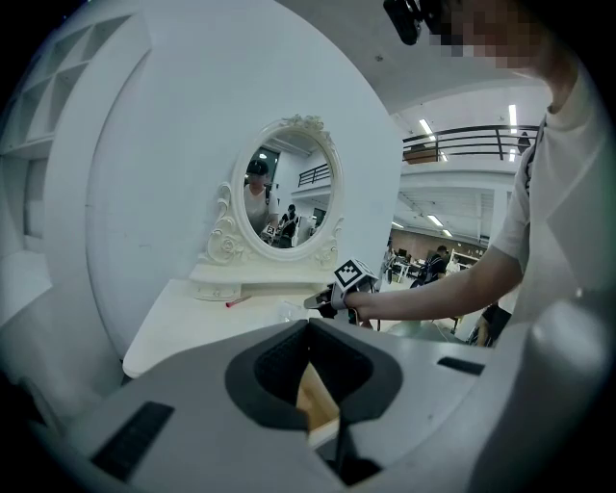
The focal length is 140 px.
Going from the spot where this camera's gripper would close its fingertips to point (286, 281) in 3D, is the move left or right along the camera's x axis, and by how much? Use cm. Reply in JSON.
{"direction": "left", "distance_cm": 8.8}

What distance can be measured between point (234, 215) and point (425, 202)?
15.248 feet

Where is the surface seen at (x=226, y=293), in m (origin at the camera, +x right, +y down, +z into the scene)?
(-0.284, 0.167, 0.474)

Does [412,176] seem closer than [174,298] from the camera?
No

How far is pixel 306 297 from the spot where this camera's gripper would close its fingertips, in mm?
590

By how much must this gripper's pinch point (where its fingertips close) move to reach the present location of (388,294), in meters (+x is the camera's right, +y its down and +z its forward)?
(0.167, 0.047, 0.166)

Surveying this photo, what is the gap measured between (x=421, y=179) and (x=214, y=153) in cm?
338.7

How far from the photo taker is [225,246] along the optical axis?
53.5 centimetres

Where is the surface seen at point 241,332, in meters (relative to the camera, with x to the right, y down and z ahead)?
(-0.183, 0.244, 0.360)

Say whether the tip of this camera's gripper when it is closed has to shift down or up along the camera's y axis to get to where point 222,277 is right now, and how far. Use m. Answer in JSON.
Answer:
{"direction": "down", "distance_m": 0.057}

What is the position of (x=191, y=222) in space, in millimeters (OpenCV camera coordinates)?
(-471, -99, 506)

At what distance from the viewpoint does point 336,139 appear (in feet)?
2.240

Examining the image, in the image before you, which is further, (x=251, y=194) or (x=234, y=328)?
(x=251, y=194)

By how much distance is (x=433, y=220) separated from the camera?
352.6 centimetres

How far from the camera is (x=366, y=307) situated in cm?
28.7

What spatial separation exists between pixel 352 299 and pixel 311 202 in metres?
0.565

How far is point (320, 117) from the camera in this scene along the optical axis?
1.857 ft

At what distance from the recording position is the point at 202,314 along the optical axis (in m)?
0.379

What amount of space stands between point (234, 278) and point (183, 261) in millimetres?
272

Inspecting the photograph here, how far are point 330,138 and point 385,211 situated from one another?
674 mm

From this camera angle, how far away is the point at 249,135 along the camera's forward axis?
1.695ft

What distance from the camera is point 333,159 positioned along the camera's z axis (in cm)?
68.2

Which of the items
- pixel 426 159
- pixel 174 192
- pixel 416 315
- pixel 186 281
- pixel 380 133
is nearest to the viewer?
pixel 416 315

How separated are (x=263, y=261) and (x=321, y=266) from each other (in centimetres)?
32.7

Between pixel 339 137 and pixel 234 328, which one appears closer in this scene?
pixel 234 328

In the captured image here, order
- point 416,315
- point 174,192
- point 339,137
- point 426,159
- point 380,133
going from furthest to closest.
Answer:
point 426,159, point 380,133, point 339,137, point 174,192, point 416,315

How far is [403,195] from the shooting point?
3351mm
